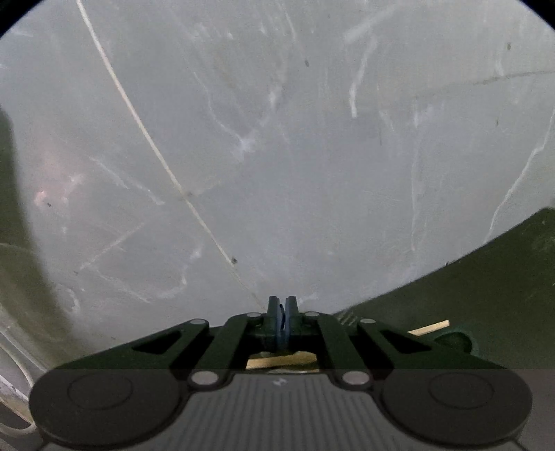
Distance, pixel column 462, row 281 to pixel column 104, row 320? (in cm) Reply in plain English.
It comes to 34.6cm.

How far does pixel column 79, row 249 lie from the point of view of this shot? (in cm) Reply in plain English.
Estimated at 17.6cm.

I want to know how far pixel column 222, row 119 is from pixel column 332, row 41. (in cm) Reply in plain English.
Around 7.7cm.

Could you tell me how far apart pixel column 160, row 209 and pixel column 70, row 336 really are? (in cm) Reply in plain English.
28.1cm or so.

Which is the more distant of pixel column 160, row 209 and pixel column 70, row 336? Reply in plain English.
It's pixel column 70, row 336.

